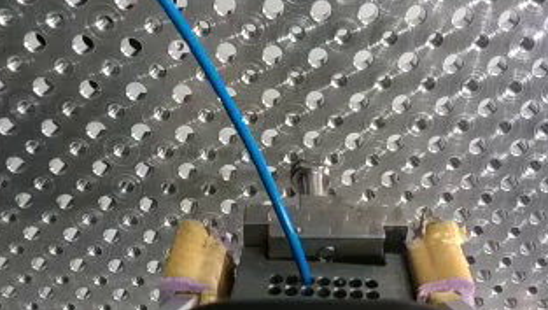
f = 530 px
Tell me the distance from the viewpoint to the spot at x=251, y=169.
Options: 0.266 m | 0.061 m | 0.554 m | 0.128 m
0.266 m
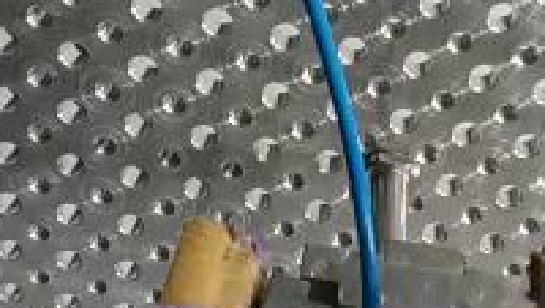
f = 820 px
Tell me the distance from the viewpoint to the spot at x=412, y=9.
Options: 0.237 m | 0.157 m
0.237 m
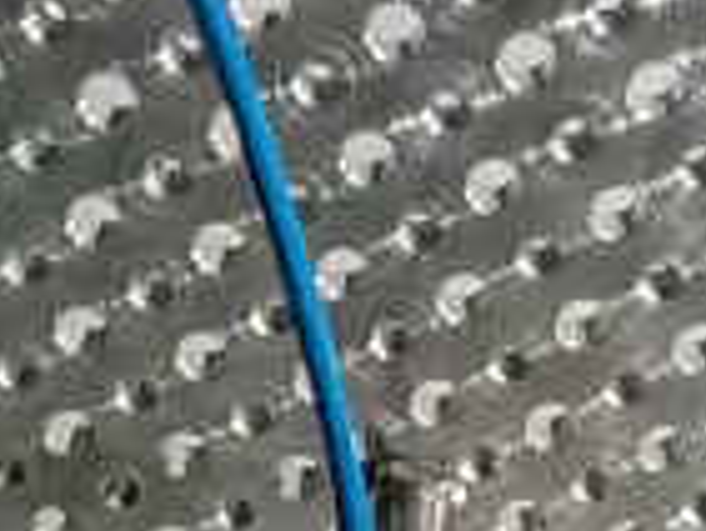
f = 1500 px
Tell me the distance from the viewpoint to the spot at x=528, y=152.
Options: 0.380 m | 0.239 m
0.239 m
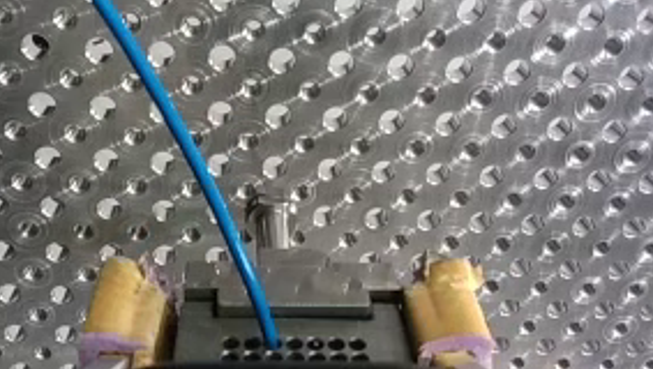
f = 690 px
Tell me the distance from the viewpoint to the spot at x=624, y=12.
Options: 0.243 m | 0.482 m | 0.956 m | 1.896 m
0.243 m
